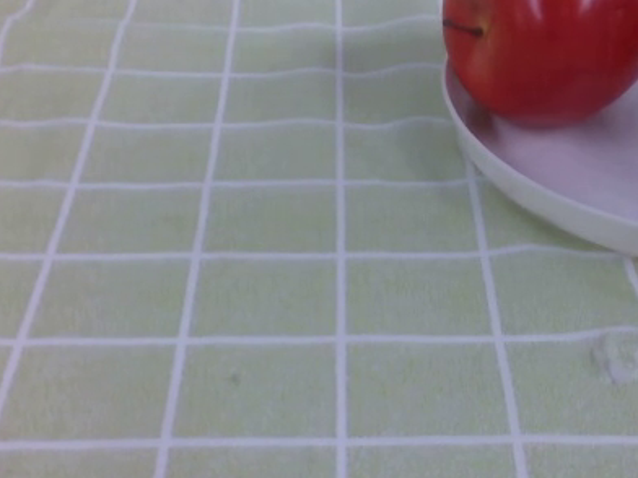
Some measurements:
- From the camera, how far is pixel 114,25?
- About 45.1cm from the camera.
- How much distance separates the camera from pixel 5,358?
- Somewhere near 29.1cm.
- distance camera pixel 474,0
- 35.1cm, roughly.
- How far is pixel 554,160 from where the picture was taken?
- The depth is 36.3cm.
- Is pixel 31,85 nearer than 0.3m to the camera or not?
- no
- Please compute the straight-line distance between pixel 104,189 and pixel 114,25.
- Approximately 12.4cm.
